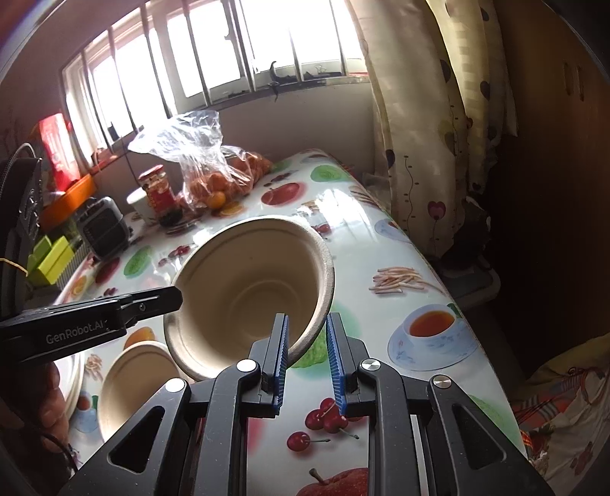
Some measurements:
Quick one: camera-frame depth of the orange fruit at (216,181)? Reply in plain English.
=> The orange fruit at (216,181) has a depth from the camera of 45.4 centimeters.
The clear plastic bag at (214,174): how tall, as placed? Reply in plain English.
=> In this pose, the height of the clear plastic bag at (214,174) is 20.3 centimeters.
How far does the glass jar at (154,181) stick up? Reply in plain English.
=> In this pose, the height of the glass jar at (154,181) is 13.0 centimeters.
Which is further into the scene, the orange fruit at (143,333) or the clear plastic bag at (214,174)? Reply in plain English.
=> Given the orange fruit at (143,333) and the clear plastic bag at (214,174), the farther one from the lens is the clear plastic bag.
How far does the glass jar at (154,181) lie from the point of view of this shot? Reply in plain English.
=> The estimated depth of the glass jar at (154,181) from the camera is 41.0 centimeters.
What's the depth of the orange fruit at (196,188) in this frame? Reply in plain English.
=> The orange fruit at (196,188) has a depth from the camera of 46.0 centimeters.
